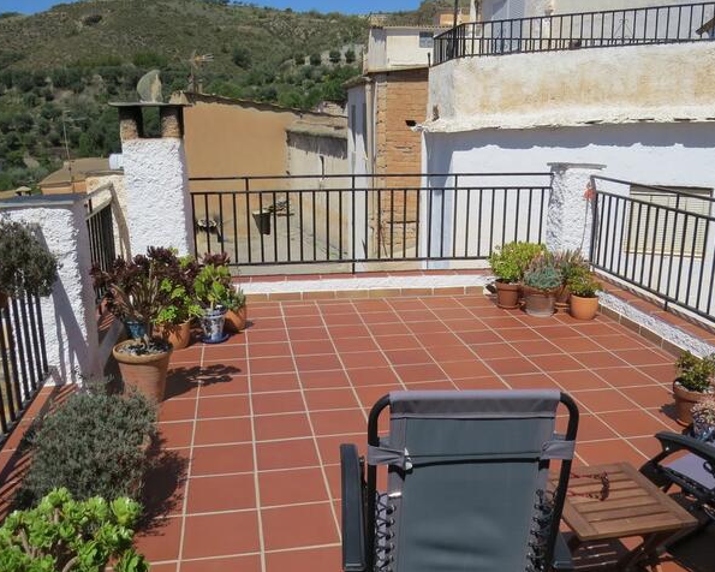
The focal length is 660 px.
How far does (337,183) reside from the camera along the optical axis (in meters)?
21.2

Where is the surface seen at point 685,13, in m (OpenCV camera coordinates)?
(5.56, -4.61, 11.41)

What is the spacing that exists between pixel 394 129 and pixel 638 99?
694 centimetres

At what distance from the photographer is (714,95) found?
881 centimetres

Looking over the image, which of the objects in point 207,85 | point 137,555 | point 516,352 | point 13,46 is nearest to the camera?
point 137,555

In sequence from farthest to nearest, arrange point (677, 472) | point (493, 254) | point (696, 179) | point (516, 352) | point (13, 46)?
point (13, 46) → point (696, 179) → point (493, 254) → point (516, 352) → point (677, 472)

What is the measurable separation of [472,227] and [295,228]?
38.1ft

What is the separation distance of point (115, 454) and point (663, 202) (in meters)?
8.63

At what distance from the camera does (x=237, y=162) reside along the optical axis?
884 inches

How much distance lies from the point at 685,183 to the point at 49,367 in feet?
26.4

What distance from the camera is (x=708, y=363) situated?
11.9ft

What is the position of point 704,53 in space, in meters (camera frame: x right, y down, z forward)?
(4.61, -3.08, 8.92)

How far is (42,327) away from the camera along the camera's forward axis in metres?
3.76

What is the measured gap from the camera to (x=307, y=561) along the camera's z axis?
2.49 metres

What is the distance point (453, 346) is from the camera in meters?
4.92

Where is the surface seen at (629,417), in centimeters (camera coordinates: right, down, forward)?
(152, 74, 371)

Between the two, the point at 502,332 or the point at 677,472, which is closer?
the point at 677,472

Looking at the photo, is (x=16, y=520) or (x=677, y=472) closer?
(x=16, y=520)

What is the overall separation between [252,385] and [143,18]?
45.1 m

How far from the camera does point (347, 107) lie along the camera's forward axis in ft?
65.5

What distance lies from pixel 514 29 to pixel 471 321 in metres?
11.8

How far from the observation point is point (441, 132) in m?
11.2

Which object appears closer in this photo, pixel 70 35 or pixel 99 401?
pixel 99 401
